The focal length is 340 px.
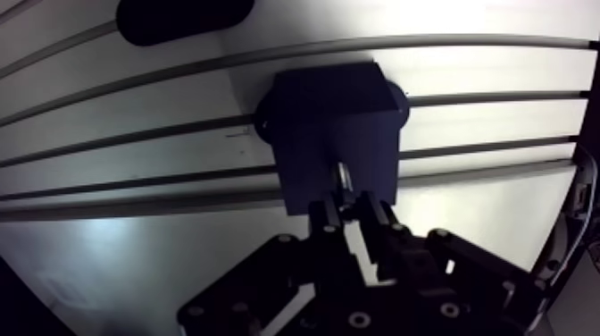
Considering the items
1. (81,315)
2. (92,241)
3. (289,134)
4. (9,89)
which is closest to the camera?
(289,134)

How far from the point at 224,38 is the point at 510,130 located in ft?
0.835

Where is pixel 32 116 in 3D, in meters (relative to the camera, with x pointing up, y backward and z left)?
(0.055, -0.271, 0.255)

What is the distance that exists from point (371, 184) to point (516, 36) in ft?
0.581

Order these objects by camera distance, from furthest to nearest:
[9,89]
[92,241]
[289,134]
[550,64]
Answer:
[92,241], [9,89], [550,64], [289,134]

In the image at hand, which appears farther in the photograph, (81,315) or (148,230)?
(81,315)

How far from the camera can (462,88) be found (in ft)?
0.796

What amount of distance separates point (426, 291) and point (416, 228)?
24.8 cm

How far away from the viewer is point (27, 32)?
0.722 feet

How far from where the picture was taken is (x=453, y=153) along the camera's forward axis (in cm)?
28.1

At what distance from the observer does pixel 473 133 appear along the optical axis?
0.869 ft

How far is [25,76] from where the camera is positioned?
0.804 ft

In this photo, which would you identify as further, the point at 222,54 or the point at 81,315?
the point at 81,315

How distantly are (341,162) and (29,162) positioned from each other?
339mm

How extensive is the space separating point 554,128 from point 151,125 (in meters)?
0.373

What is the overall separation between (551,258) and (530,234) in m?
0.067

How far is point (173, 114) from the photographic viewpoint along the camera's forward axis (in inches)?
10.58

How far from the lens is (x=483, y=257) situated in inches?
4.41

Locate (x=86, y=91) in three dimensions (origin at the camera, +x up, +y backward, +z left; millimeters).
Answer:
(71, -263, 180)

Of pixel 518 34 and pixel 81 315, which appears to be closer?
pixel 518 34

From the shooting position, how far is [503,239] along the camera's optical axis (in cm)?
32.7

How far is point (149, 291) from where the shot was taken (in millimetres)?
413

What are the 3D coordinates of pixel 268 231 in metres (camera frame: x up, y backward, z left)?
(-0.058, -0.330, 0.018)
